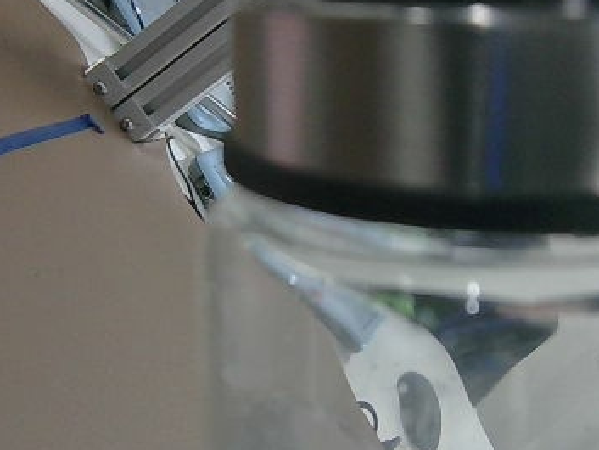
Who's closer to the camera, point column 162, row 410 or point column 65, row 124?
point column 162, row 410
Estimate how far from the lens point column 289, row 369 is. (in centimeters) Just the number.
31
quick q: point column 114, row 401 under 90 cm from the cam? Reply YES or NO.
YES
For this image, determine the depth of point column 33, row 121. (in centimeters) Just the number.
51
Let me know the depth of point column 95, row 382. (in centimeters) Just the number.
42
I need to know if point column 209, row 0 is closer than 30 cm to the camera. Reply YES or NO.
NO
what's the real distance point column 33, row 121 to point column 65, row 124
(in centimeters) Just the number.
3
